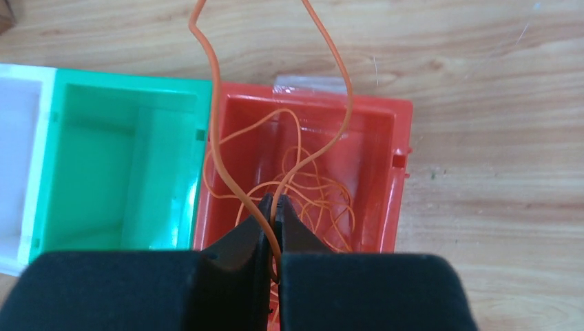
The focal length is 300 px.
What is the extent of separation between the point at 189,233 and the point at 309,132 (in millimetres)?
122

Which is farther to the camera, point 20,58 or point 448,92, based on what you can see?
point 20,58

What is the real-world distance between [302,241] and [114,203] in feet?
0.789

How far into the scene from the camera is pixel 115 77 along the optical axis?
0.199 meters

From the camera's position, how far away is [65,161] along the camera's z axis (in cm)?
21.2

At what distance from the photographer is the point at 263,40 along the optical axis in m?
0.262

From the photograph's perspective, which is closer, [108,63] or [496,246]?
[496,246]

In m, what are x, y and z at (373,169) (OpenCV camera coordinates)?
(0.062, 0.004, 0.218)

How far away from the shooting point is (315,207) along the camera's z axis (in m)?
0.245

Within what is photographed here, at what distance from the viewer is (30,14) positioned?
31.0cm

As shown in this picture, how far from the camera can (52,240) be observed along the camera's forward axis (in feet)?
0.692

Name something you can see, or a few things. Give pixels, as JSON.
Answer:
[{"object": "looped orange cable", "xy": [214, 96]}]

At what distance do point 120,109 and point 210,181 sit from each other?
0.130 metres

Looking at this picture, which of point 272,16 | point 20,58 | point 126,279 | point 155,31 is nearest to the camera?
point 126,279

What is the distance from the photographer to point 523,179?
0.727ft

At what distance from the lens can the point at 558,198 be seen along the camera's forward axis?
21.7 cm

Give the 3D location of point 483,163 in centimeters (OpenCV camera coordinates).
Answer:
(15.0, 0.0, 22.7)
